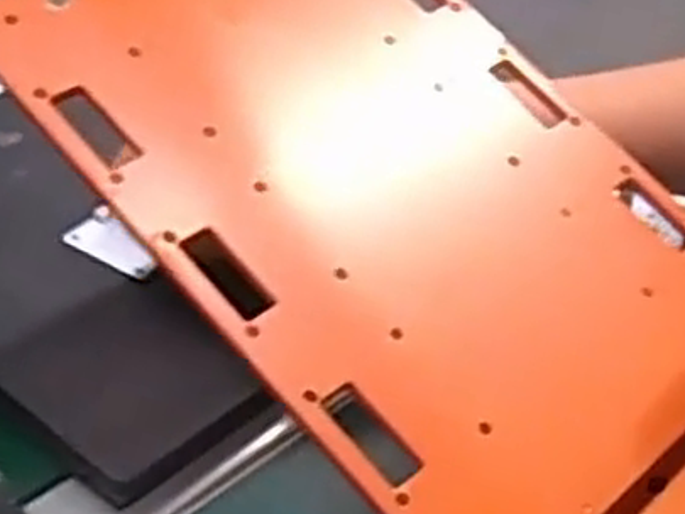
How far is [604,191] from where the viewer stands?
0.395 m

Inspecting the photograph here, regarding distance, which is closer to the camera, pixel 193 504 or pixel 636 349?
pixel 636 349

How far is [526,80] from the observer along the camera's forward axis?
1.371 ft

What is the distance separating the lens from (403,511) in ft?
1.025

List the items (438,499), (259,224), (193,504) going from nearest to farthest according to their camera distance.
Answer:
(438,499), (259,224), (193,504)

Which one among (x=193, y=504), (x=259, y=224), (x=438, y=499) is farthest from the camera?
(x=193, y=504)

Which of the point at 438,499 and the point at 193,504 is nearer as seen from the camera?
the point at 438,499

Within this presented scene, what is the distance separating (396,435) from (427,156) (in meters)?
0.101

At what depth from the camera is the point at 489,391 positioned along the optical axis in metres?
0.340

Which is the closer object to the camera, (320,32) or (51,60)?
(51,60)

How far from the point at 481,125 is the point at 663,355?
0.316 feet

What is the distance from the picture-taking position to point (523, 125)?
1.328ft

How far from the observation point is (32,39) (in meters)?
0.367

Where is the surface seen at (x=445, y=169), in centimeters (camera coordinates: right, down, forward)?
(3.3, -2.8, 38.3)

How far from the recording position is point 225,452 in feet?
1.343

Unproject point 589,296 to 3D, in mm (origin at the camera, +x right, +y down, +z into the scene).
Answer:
(76, 12, 369)

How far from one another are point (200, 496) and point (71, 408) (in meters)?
0.058

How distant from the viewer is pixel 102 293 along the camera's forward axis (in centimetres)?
46.2

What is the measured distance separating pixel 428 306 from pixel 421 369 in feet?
0.066

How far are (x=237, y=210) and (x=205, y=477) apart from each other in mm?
103

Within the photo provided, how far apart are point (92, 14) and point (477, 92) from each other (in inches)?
5.06

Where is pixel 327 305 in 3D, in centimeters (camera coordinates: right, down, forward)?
(-0.4, 1.3, 34.1)

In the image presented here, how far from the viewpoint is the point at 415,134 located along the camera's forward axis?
1.282ft
